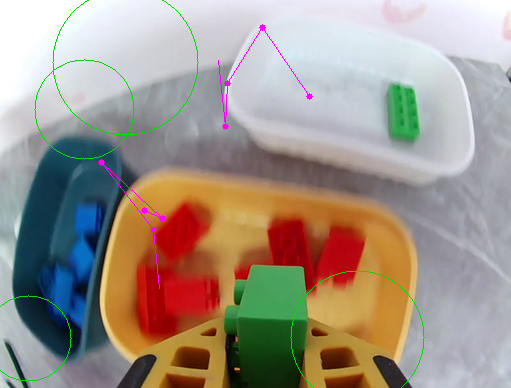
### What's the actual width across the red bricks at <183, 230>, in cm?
Around 3.6 cm

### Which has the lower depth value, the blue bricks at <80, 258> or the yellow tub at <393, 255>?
The yellow tub

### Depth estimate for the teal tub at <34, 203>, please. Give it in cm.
Around 24.2 cm

